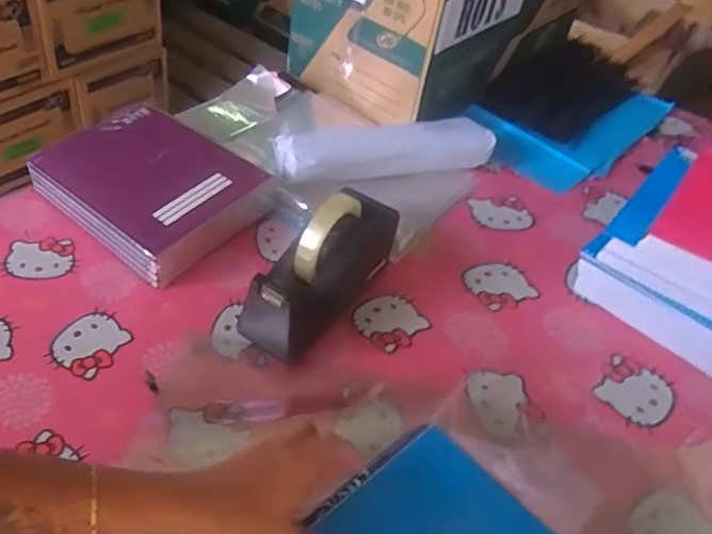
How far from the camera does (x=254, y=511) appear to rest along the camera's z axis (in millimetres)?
438

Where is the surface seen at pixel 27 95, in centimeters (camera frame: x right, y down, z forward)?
(-101.8, -53.5, 183.3)

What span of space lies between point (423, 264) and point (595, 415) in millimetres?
250

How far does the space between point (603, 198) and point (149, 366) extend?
0.691m

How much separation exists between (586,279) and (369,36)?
468 millimetres

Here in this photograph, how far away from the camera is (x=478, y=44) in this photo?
1.017m

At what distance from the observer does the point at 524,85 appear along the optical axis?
3.781 feet

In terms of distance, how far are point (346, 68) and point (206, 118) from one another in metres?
0.241

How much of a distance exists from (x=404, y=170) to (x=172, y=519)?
62.7cm

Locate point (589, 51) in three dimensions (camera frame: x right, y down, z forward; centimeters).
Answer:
(41.4, -39.6, 127.5)

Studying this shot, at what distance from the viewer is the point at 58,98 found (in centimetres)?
194.2

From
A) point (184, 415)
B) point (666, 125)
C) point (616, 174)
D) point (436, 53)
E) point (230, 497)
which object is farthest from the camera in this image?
point (666, 125)

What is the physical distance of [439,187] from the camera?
962 mm

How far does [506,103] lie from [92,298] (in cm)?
74.9

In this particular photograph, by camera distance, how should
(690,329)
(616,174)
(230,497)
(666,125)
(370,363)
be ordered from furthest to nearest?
(666,125)
(616,174)
(690,329)
(370,363)
(230,497)

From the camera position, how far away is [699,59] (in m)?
2.402

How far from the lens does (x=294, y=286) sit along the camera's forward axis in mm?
695

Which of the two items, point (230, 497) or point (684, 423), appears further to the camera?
point (684, 423)

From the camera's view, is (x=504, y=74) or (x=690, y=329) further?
(x=504, y=74)

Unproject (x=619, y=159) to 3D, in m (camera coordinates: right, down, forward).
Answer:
(0.391, -0.167, 1.078)

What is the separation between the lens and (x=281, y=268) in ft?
2.292

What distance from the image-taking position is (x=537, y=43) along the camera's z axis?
1.193m

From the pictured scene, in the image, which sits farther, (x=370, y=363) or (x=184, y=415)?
(x=370, y=363)
